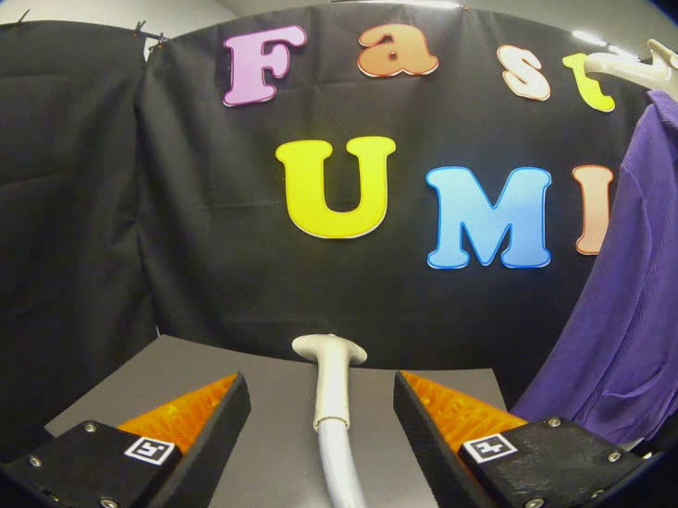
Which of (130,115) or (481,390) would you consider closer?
(481,390)

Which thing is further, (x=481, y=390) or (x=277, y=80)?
(x=277, y=80)

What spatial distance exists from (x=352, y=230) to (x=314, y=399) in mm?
554

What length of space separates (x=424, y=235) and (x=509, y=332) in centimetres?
44.1

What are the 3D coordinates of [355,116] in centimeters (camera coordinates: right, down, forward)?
(5.0, -42.4, 74.1)

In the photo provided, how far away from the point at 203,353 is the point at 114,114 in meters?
0.879

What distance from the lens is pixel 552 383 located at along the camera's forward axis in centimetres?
26.7

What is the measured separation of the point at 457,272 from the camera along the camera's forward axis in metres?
0.793

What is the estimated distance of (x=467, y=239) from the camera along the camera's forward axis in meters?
0.769

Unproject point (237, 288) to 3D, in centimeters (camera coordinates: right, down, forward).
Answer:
(-29.6, 11.7, 84.7)

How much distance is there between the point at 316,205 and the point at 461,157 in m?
0.417

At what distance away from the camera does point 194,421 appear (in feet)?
0.302

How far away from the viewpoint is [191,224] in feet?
2.630

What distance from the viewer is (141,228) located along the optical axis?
2.657 feet

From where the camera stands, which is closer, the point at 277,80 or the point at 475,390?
the point at 475,390

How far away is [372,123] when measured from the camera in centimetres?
74.2

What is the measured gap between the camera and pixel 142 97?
0.710m
